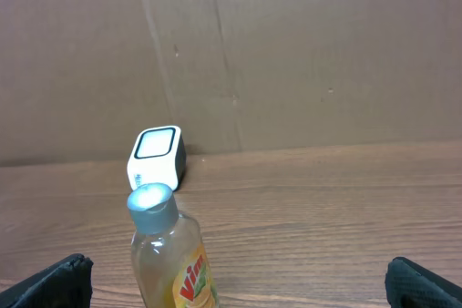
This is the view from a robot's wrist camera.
The distance from the fingertips to the yellow dish-soap bottle at pixel 169,259 is 13.3 cm.
